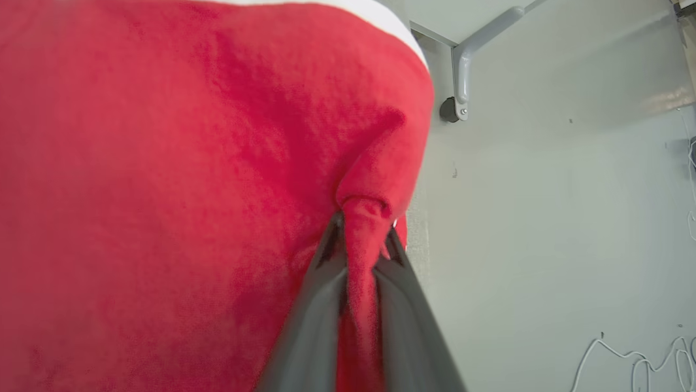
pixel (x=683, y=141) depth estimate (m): 2.02
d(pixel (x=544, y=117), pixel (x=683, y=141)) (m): 1.78
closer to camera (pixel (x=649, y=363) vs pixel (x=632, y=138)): pixel (x=649, y=363)
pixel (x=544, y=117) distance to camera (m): 1.09
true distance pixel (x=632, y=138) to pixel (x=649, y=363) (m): 1.01
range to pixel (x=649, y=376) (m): 1.24
